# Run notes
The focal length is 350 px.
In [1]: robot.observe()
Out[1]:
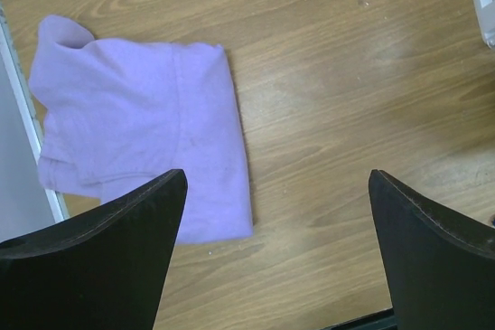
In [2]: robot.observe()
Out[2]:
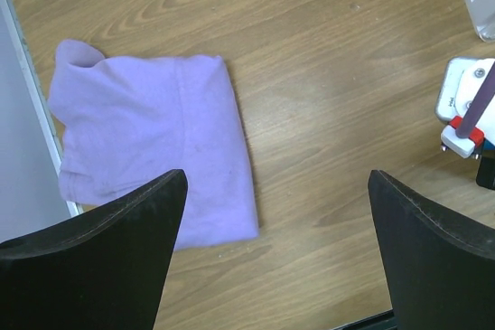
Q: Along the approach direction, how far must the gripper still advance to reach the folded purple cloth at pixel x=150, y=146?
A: About 5.3 inches
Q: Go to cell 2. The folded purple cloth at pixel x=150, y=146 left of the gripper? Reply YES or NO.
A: YES
